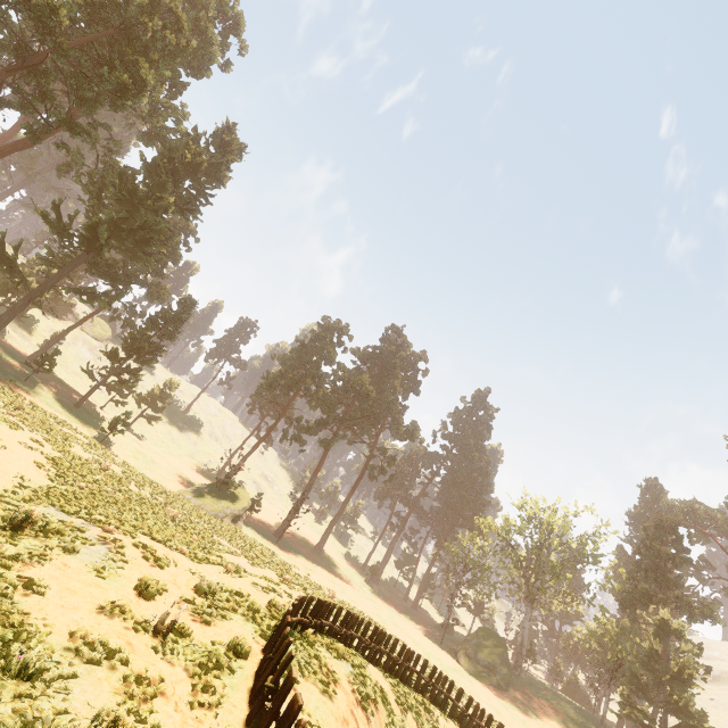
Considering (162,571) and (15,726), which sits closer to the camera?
(15,726)

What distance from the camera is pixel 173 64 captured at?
34.6 metres

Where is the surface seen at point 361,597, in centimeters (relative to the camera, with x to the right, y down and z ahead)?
(-32, 2647, 4122)

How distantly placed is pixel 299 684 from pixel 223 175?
45139 millimetres

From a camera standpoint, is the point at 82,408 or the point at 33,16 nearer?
the point at 33,16

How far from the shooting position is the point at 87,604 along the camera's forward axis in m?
7.92

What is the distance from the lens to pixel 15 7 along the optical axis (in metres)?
22.0

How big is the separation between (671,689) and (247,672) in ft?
157

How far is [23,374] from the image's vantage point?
107 ft

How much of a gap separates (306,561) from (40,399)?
30.7 meters

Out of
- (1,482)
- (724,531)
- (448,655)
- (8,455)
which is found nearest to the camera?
(1,482)

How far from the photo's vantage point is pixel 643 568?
42812 millimetres

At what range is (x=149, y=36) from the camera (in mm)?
30000

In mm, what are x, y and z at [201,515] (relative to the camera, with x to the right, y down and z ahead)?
(-13624, 12763, 30594)

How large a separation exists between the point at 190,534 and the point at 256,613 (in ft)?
41.5

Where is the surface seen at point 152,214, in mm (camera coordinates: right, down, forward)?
(-20688, -14665, 35688)

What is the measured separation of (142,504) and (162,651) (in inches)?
622

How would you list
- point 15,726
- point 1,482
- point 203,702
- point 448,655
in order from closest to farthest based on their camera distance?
1. point 15,726
2. point 203,702
3. point 1,482
4. point 448,655

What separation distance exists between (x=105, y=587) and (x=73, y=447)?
18100 millimetres

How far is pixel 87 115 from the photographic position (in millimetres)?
27984

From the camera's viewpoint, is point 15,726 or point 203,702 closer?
point 15,726

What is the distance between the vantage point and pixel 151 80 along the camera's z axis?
93.8 feet

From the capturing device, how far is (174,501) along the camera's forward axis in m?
30.2
